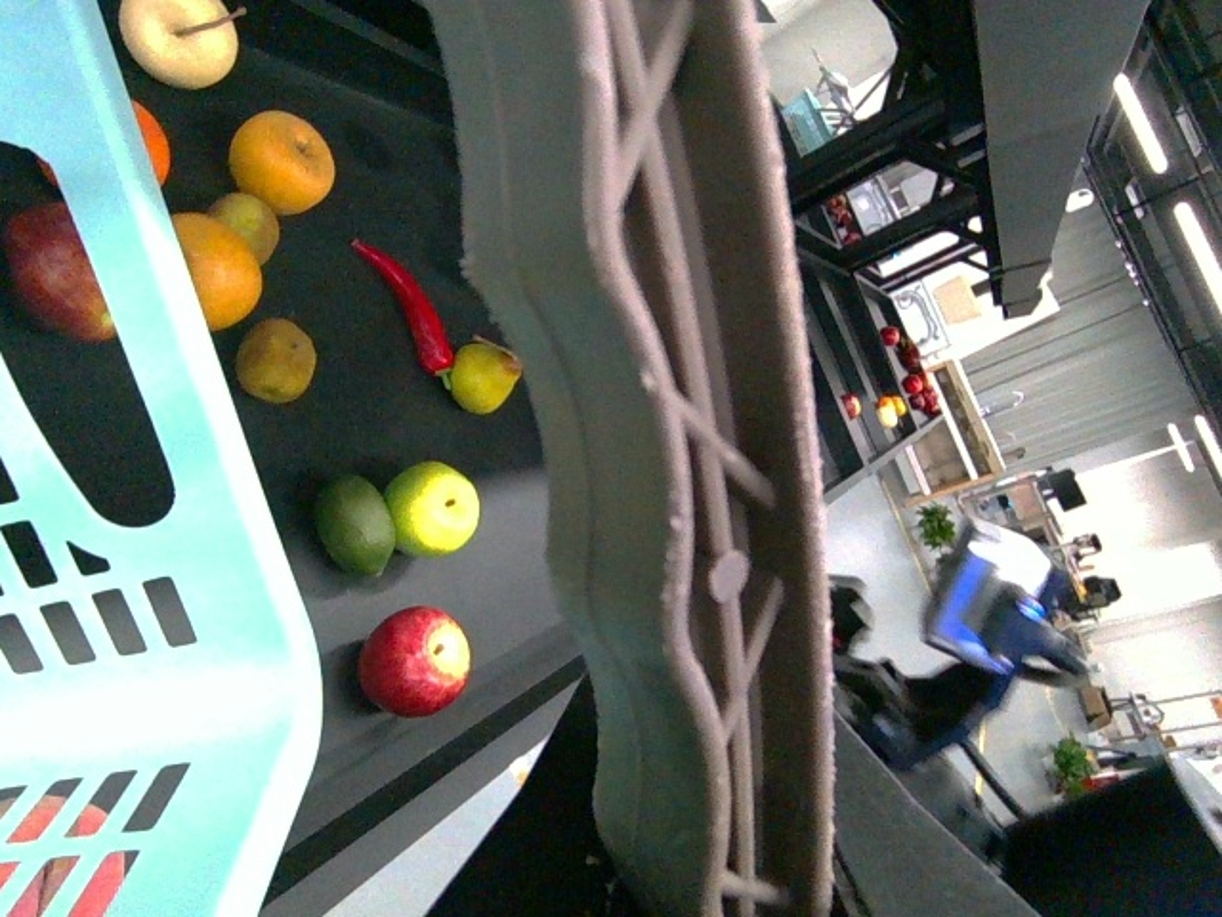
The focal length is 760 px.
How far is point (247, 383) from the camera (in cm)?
55.3
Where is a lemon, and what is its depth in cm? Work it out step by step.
Position in the image: (277, 358)
Edges: (263, 398), (289, 321)
Size in the image = √((289 − 263)² + (398 − 321)²) = 81 px
Actual size ≈ 6.0 cm
Depth = focal length × actual size ÷ size in the image = 760 × 6.0 ÷ 81 = 56.3 cm
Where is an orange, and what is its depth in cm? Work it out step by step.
Position in the image: (226, 276)
Edges: (205, 214), (241, 319)
Size in the image = √((241 − 205)² + (319 − 214)²) = 111 px
Actual size ≈ 7.3 cm
Depth = focal length × actual size ÷ size in the image = 760 × 7.3 ÷ 111 = 50.0 cm
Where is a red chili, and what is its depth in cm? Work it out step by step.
Position in the image: (434, 354)
Edges: (375, 247), (448, 370)
Size in the image = √((448 − 375)² + (370 − 247)²) = 143 px
Actual size ≈ 13.9 cm
Depth = focal length × actual size ÷ size in the image = 760 × 13.9 ÷ 143 = 73.9 cm
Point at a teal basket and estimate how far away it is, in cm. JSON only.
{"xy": [163, 688], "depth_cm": 23.0}
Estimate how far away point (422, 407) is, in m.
0.724
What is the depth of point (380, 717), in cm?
56.7
